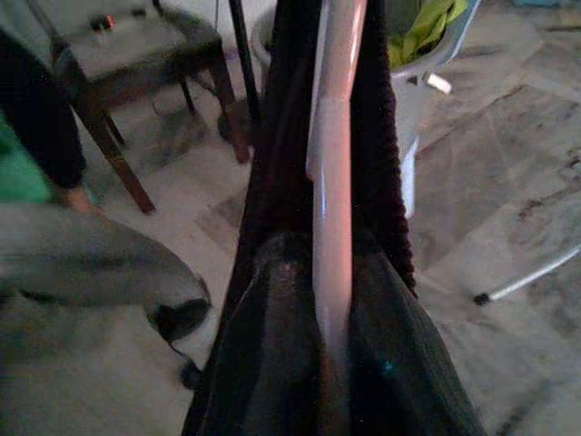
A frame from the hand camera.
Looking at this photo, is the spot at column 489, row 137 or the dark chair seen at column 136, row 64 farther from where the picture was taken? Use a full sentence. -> Comparing the dark chair seen at column 136, row 64 and the spot at column 489, row 137, the more distant object is the spot at column 489, row 137.
